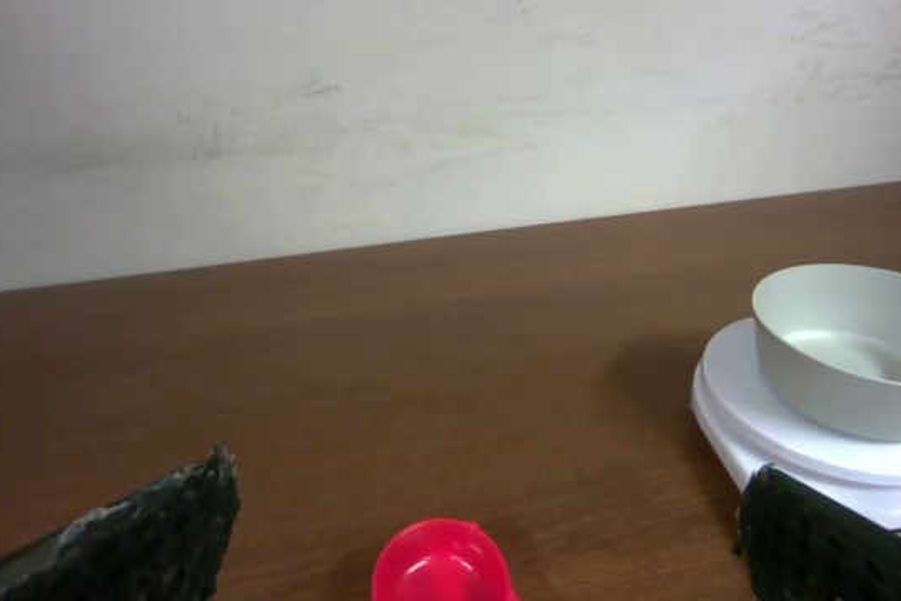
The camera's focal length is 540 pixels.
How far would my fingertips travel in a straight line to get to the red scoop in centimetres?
18.2 cm from the fingertips.
